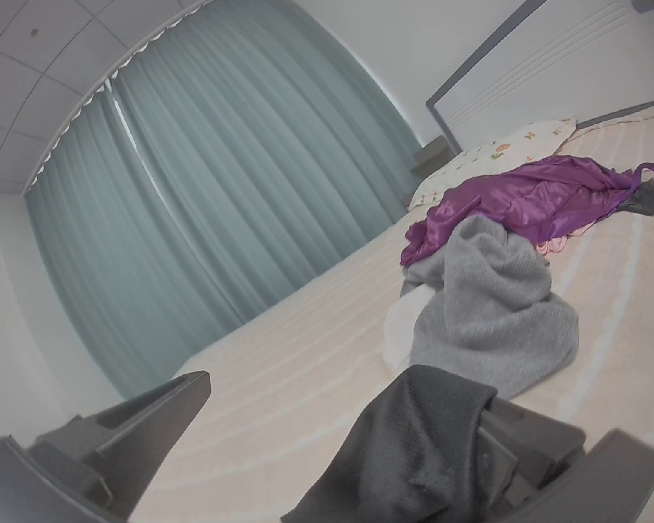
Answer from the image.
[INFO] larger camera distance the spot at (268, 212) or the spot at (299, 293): spot at (268, 212)
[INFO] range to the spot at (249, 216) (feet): 4.4
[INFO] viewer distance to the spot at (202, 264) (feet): 4.4
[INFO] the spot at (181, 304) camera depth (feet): 4.4
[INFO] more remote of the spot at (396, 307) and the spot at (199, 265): spot at (199, 265)
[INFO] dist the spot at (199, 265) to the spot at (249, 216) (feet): 1.6
